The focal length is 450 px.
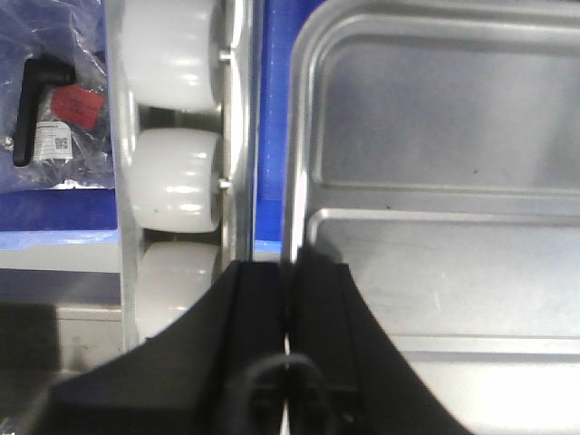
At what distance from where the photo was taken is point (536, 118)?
0.113 m

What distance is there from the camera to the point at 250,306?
0.093 metres

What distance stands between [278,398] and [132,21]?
0.096 meters

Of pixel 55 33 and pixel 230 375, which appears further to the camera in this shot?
pixel 55 33

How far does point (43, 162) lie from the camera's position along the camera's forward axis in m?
0.571

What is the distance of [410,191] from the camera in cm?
11.8

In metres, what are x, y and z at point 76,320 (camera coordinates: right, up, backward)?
(-0.080, -0.049, -0.178)

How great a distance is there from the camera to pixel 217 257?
5.56 inches

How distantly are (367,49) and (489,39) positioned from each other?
29mm

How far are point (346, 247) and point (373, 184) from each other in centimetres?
1.9

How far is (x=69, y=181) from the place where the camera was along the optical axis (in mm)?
586

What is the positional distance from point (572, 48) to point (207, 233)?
110mm

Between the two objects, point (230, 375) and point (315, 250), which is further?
point (315, 250)

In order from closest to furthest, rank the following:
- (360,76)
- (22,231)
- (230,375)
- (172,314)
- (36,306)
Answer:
(230,375)
(360,76)
(172,314)
(36,306)
(22,231)

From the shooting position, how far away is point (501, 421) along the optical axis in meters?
0.139

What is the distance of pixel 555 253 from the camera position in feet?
0.404

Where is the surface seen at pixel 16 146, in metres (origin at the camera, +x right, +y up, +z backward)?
(-0.317, 0.061, -0.546)

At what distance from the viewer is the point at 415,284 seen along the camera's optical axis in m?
0.125

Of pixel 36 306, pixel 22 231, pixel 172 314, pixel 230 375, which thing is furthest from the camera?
pixel 22 231

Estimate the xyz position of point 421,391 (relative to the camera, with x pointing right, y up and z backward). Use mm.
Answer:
(21, -29, -67)

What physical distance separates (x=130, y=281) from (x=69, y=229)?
1.396 ft

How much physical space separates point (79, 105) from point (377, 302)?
0.522m

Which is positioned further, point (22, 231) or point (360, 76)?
point (22, 231)
